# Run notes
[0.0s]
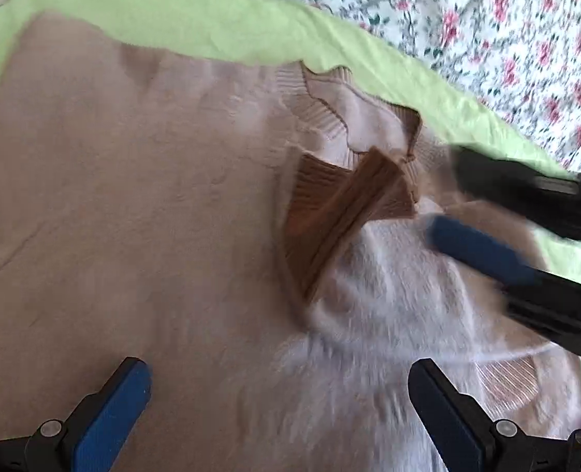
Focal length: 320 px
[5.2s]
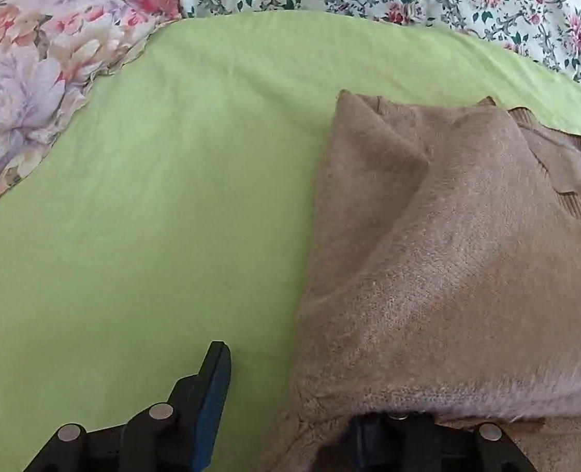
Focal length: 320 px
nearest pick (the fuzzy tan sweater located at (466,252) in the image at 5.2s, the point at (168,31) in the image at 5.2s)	the fuzzy tan sweater located at (466,252) in the image at 5.2s
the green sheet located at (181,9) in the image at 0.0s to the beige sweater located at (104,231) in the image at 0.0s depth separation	117 mm
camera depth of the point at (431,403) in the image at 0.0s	85 mm
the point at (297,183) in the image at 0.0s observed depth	184 mm
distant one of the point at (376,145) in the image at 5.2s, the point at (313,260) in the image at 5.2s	the point at (376,145) in the image at 5.2s
